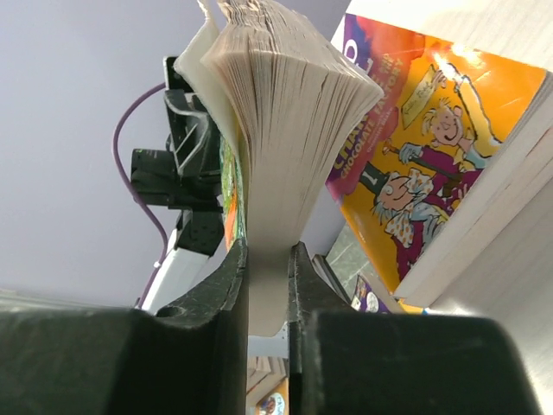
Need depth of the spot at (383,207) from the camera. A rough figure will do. 8 inches
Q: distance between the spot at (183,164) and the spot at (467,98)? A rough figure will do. 10 inches
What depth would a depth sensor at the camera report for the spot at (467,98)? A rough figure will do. 6 inches
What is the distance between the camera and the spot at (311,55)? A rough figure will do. 4 inches
